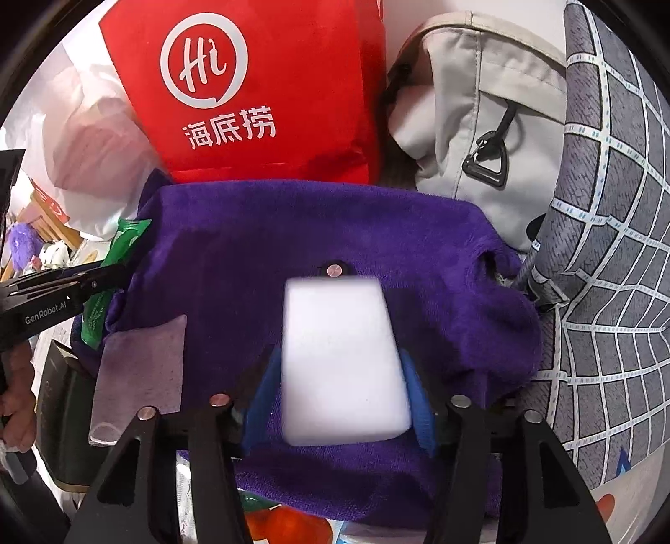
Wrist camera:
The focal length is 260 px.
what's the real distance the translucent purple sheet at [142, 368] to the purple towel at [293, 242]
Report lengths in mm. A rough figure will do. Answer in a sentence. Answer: The vector from the translucent purple sheet at [142, 368] to the purple towel at [293, 242] has a length of 153 mm.
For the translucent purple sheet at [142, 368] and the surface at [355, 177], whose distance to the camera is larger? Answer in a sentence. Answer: As for the translucent purple sheet at [142, 368] and the surface at [355, 177], the farther away is the surface at [355, 177].
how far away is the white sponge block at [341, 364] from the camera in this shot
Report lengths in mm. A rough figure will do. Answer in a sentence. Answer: The white sponge block at [341, 364] lies at roughly 114 mm from the camera.
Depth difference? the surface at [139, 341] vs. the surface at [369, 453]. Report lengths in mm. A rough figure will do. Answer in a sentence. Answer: The surface at [139, 341] is more remote from the camera than the surface at [369, 453] by 33 mm.
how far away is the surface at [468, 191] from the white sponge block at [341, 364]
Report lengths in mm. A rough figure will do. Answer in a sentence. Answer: distance from the white sponge block at [341, 364] to the surface at [468, 191] is roughly 146 mm
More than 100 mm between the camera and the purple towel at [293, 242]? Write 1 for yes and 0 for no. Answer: 1
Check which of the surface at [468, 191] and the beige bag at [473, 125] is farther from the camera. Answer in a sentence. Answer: Between the surface at [468, 191] and the beige bag at [473, 125], the greater distance from the camera belongs to the surface at [468, 191].
